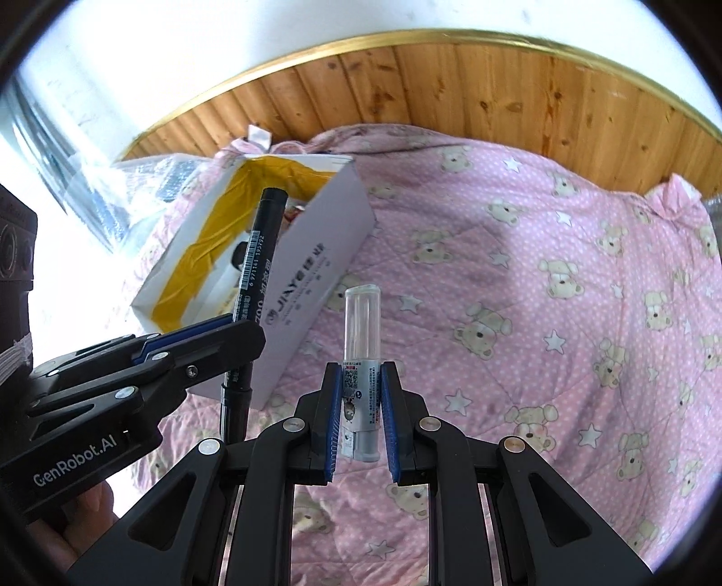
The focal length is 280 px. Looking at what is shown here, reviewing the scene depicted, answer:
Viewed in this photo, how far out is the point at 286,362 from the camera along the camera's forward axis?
1.074 feet

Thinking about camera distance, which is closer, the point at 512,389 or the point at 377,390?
the point at 377,390

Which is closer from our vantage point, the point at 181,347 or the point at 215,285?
the point at 181,347

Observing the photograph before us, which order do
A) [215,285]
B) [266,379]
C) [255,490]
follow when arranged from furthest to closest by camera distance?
[215,285]
[266,379]
[255,490]

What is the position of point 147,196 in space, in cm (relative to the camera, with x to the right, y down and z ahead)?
(-69.7, -34.0, 68.1)

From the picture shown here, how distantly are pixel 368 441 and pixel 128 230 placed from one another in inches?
46.01

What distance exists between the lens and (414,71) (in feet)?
1.002

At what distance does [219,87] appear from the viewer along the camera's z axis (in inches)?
16.71

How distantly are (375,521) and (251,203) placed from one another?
19.80 inches

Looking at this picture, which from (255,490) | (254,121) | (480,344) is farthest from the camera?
(254,121)

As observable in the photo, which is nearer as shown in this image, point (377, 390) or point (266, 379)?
point (377, 390)

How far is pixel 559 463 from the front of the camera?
18.7cm

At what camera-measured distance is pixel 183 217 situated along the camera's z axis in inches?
21.62

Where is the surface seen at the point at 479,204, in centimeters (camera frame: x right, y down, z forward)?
(17.1, -13.3, 35.0)

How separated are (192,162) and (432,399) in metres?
0.836

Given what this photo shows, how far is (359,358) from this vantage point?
11.9 centimetres

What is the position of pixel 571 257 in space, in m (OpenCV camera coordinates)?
(0.279, -0.054, 0.282)

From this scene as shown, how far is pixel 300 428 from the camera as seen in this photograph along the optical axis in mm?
77

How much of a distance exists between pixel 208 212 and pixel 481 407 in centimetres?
46.0

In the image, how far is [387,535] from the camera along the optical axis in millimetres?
206

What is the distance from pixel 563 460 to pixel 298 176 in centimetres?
49.3

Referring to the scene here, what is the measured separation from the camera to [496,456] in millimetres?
65

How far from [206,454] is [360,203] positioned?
328 millimetres
